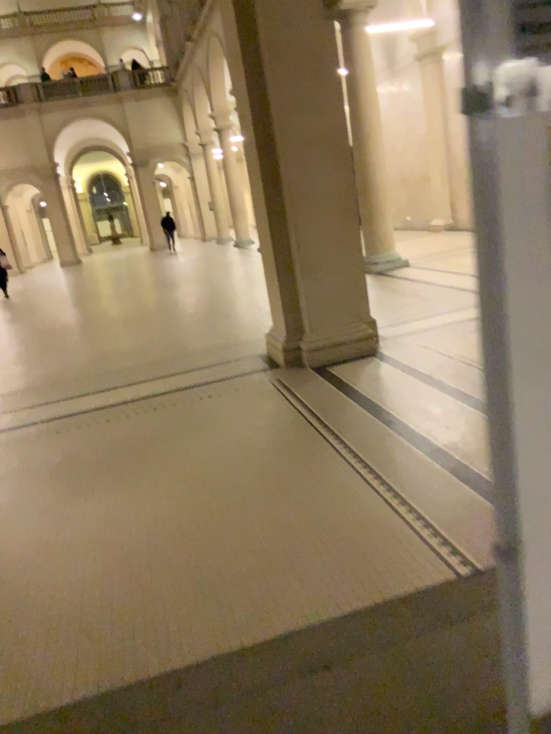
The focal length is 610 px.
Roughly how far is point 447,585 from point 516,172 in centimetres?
204

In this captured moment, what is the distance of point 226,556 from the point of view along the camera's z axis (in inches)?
111

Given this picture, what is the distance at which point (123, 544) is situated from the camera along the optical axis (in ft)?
10.1

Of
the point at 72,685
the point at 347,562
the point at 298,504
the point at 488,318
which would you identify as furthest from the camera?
the point at 298,504

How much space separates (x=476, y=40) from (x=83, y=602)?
2.65 meters

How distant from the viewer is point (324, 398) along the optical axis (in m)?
4.78

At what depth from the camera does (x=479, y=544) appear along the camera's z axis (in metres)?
2.59

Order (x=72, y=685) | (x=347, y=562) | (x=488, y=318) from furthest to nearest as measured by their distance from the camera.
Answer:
(x=347, y=562) → (x=72, y=685) → (x=488, y=318)

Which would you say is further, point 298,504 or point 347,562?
point 298,504

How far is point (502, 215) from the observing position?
74 centimetres

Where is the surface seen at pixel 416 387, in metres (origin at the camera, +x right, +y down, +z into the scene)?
(1.09, 0.22, 4.65)

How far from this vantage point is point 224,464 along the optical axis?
12.7ft

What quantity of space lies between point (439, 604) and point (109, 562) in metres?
1.57

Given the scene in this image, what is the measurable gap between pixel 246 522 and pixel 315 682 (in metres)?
1.14

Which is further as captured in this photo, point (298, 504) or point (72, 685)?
point (298, 504)

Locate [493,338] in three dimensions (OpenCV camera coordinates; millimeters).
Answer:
(280, -26, 773)

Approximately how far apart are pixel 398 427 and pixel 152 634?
2.14 metres

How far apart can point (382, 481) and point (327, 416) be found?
117 centimetres

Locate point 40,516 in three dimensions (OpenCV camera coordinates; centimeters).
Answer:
(-138, 92, 356)

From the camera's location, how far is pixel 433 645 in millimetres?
2102

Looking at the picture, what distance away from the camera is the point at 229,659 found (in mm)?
2188

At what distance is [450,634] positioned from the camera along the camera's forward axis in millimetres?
2137
